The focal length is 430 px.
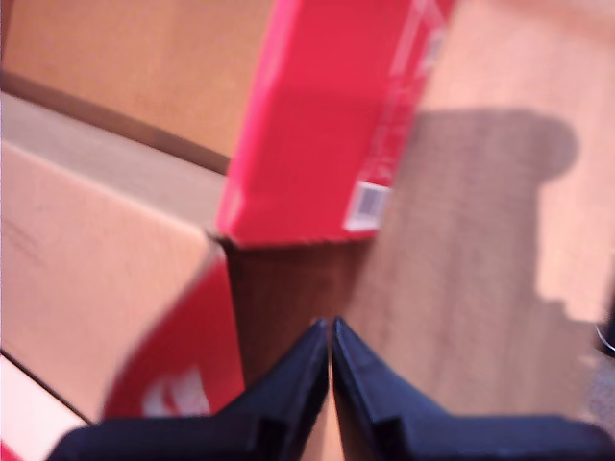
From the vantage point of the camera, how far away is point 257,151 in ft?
0.401

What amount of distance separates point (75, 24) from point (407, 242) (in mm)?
282

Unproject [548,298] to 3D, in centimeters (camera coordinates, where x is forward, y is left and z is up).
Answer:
(17.8, -9.3, -2.4)

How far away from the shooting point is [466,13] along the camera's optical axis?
0.192 meters

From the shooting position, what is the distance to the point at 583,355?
0.567 ft

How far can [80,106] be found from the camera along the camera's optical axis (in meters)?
0.304

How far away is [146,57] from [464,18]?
194 mm

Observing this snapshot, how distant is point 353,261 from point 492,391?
0.083m

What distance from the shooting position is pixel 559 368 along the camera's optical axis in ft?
0.579

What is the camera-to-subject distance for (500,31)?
0.187m

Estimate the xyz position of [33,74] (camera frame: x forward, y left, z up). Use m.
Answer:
(0.327, 0.214, 0.124)

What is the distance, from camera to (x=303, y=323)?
0.745 ft

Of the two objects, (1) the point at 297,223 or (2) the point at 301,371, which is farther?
(1) the point at 297,223

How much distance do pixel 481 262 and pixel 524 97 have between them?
0.071 m

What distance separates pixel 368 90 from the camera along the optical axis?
0.160 meters

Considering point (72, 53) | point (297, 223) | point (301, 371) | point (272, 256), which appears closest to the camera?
point (301, 371)

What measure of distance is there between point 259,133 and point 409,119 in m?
0.101

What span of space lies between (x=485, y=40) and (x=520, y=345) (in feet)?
0.430

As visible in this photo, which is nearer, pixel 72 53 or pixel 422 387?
pixel 422 387

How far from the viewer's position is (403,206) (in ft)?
0.669

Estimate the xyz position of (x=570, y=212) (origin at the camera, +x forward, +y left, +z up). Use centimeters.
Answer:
(17.5, -10.1, 1.1)

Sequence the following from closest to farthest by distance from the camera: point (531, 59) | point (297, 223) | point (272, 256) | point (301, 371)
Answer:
point (301, 371)
point (297, 223)
point (531, 59)
point (272, 256)

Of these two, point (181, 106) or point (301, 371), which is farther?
point (181, 106)
